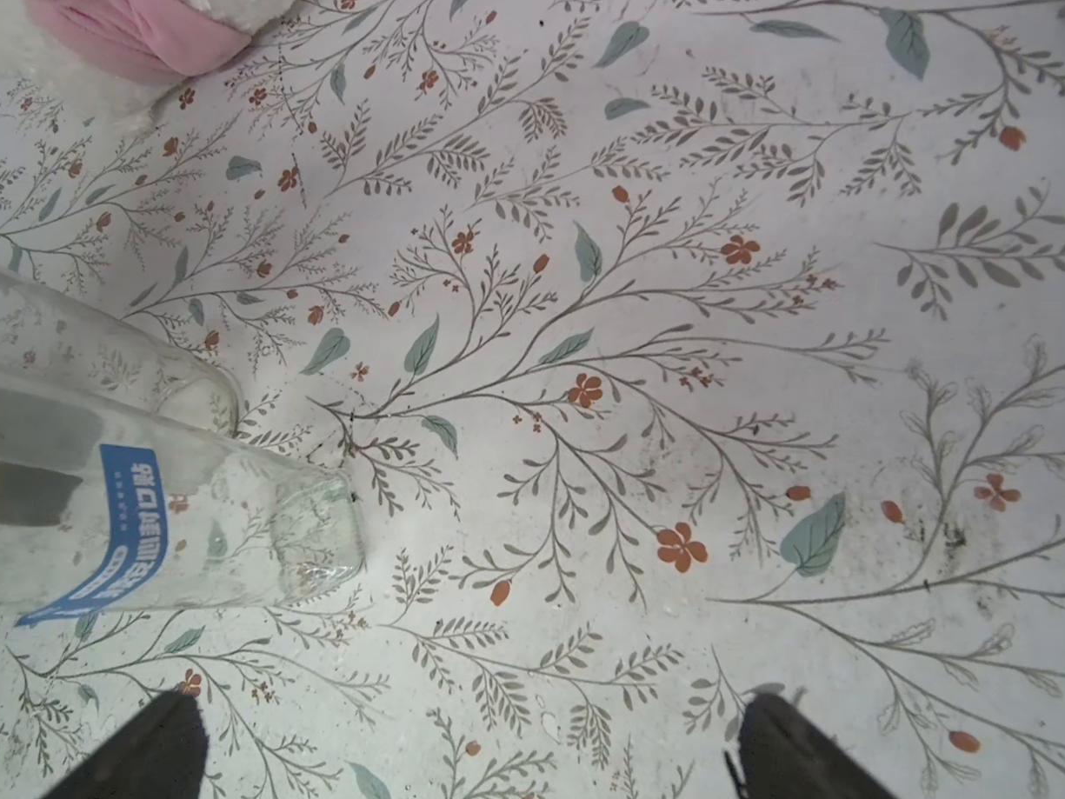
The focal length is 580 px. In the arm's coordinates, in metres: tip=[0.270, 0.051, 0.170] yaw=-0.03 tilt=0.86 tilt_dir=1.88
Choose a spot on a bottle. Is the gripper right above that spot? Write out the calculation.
Bottle: at (5, 501)
Spot straight below the gripper: (618, 662)
Error right in the image ≈ -0.134 m
Error up in the image ≈ 0.043 m
Image right, in the arm's axes = (cos(yaw), sin(yaw)) = (cos(-0.03), sin(-0.03)) = (1.000, -0.030)
Image up, in the arm's axes = (-sin(yaw), cos(yaw)) = (0.030, 1.000)
Move = error right × image right + error up × image up = -0.134 × (1.000, -0.030) + 0.043 × (0.030, 1.000) = (-0.133, 0.047) m
New position = tip + move = (0.270, 0.051) + (-0.133, 0.047) = (0.137, 0.098) m
Length of the move = √((-0.133)² + 0.047²) = 0.141 m
Lined up (within 0.02 m)? 0.141 ≥ 0.02, so no
